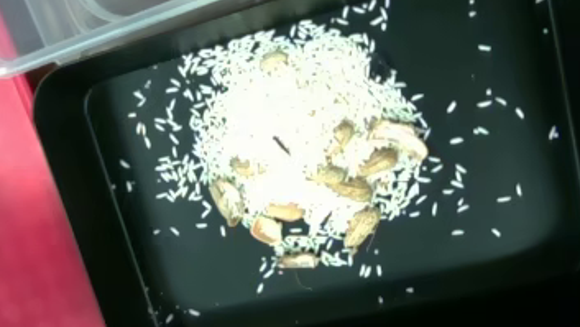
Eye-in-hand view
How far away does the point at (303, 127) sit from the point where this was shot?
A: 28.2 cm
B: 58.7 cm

A

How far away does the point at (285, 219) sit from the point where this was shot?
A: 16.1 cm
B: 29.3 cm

B

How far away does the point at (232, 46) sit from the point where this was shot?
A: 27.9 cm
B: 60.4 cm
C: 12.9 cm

A

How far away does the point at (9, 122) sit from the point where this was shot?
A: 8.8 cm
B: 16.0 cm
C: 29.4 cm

C

